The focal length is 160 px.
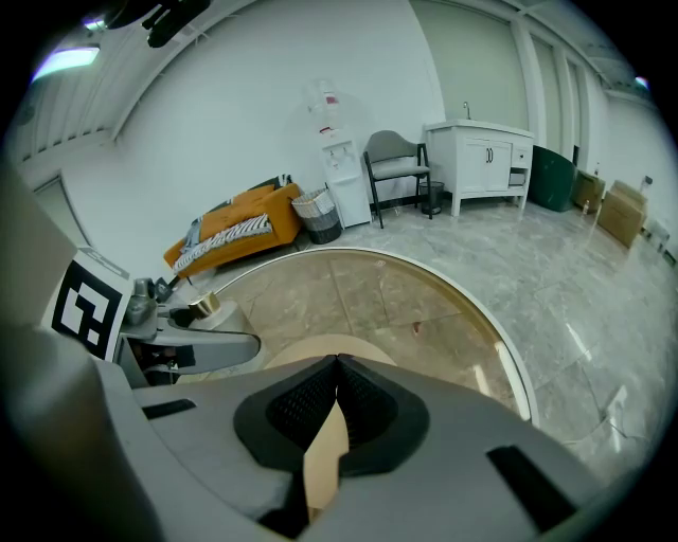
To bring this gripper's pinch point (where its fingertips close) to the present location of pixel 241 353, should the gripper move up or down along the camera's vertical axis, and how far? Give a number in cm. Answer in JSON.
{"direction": "down", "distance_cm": 2.4}

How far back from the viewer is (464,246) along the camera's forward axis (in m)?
0.88

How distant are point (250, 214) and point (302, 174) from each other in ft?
2.10

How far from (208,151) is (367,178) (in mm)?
1709

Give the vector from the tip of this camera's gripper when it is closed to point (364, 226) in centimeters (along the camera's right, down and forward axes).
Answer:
(25.5, -49.0, 132.4)

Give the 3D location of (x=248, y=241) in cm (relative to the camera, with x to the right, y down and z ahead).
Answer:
(-71.6, -25.1, 116.9)

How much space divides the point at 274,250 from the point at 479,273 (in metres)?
1.65

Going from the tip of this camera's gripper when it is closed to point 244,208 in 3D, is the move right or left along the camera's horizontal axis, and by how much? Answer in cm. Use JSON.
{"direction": "left", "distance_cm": 89.4}

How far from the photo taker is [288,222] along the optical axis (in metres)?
1.20

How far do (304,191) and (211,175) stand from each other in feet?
3.63

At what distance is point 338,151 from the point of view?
1.06m

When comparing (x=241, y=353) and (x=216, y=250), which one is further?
(x=216, y=250)

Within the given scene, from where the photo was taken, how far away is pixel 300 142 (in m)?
1.23

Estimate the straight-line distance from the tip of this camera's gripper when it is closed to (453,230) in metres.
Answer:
1.34

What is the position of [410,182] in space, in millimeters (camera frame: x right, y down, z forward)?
(747, -938, 1440)

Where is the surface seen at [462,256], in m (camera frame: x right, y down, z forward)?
(0.745, -0.099, 0.816)

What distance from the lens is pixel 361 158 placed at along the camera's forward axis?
126.6 centimetres

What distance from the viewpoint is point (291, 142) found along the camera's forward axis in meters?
1.22

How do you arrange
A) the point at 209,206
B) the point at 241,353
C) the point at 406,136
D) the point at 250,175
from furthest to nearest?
1. the point at 209,206
2. the point at 250,175
3. the point at 406,136
4. the point at 241,353

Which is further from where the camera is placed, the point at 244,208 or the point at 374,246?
the point at 244,208

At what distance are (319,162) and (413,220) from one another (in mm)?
1040

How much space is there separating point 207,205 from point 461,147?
2.63m

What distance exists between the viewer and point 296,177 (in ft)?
4.72

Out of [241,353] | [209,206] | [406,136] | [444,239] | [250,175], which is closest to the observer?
[241,353]

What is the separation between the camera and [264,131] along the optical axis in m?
1.13

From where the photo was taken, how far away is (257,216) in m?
1.31
